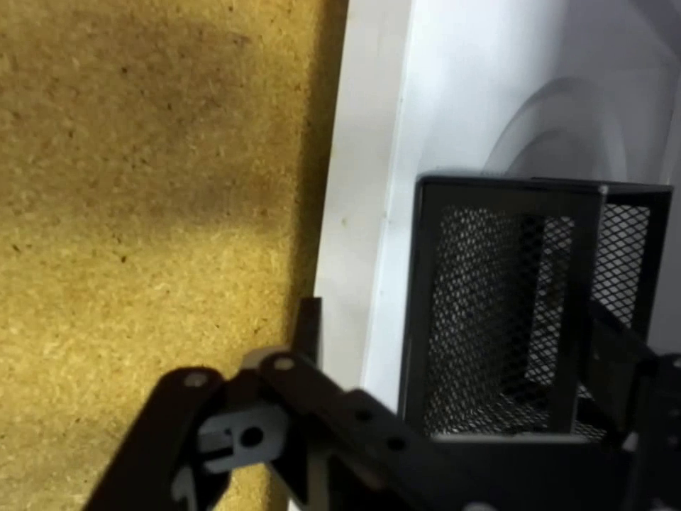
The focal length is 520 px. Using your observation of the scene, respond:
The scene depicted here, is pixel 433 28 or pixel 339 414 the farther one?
pixel 433 28

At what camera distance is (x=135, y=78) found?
0.540ft

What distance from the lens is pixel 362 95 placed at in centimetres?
18.5

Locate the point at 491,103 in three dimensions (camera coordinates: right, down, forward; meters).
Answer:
(0.062, -0.062, 0.211)

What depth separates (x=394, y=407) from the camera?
0.201 m

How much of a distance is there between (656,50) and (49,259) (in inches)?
14.01

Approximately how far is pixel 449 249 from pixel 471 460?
112 millimetres

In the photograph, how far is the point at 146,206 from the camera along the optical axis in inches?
6.86

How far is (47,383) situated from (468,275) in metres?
0.144

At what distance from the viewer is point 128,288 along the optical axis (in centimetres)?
17.4

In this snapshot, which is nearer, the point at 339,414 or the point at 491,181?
the point at 339,414

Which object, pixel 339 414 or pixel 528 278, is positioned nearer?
pixel 339 414

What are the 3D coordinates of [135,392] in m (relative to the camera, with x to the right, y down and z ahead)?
(-0.071, 0.048, 0.183)

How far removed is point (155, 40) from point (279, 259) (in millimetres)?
92

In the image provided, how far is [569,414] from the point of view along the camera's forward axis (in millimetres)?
172

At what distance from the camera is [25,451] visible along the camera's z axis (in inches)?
6.36

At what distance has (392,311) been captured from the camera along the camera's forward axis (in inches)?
7.54
